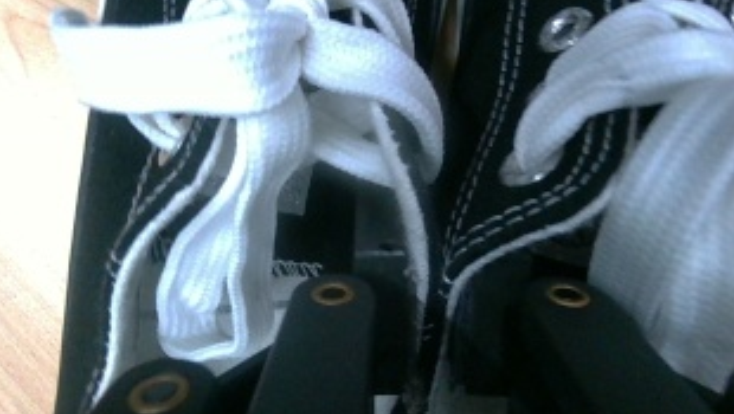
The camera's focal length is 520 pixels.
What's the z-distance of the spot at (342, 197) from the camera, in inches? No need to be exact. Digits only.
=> 4
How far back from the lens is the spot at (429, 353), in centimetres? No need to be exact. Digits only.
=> 8
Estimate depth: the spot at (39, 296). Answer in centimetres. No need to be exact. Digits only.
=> 15
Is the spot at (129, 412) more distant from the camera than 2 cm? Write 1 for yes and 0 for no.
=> 1
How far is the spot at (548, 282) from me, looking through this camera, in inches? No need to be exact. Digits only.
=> 3
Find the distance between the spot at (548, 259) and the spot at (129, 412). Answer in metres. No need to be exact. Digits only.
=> 0.06
